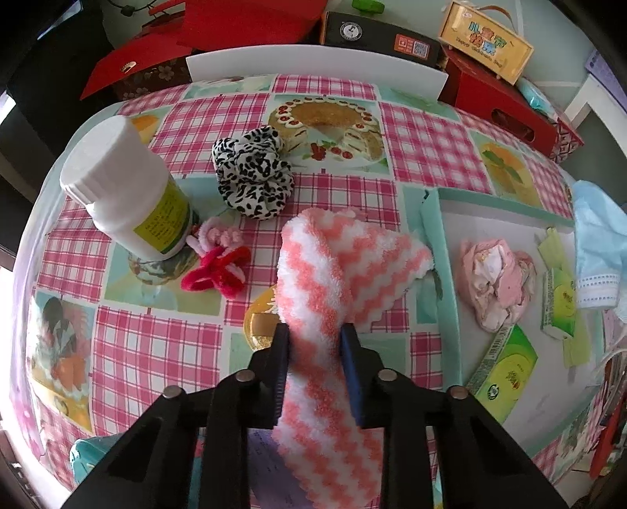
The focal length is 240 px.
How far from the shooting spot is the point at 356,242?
0.135 meters

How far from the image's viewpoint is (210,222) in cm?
13.7

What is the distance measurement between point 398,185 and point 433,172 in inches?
1.86

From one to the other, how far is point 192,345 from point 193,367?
0.015 meters

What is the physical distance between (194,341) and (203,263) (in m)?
0.052

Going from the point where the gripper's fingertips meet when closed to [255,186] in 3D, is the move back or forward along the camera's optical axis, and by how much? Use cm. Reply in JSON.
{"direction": "forward", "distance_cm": 2.0}

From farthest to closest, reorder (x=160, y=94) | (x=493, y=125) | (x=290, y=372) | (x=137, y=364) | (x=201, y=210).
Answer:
(x=493, y=125) > (x=160, y=94) > (x=201, y=210) > (x=137, y=364) > (x=290, y=372)

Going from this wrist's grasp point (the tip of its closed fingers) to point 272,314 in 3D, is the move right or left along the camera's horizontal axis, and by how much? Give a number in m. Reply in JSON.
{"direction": "left", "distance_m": 0.022}

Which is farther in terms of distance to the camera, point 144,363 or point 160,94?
point 160,94

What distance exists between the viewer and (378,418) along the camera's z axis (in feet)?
0.214

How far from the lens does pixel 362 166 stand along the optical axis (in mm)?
188

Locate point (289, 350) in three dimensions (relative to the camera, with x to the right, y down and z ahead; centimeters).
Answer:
(-1.1, 3.9, 11.1)

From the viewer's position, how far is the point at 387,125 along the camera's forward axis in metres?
0.210

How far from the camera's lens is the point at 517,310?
5.18 inches

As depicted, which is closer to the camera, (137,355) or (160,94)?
(137,355)

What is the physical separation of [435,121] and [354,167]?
0.480 feet

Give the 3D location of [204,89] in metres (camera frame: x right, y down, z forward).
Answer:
(-0.137, -0.229, 0.218)

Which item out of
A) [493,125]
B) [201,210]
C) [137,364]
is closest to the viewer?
[137,364]

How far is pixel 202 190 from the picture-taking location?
0.579ft

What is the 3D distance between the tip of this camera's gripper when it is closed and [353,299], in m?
0.030

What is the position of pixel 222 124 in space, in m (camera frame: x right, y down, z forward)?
(-0.091, -0.146, 0.199)

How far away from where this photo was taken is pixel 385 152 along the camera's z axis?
7.74 inches

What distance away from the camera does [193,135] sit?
0.638 feet

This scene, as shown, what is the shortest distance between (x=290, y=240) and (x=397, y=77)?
326 mm

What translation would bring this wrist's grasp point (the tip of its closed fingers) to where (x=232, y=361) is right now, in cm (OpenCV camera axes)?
(-5.0, 2.3, 0.6)

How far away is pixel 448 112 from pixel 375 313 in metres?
0.287

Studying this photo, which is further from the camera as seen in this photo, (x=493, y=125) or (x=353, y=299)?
(x=493, y=125)
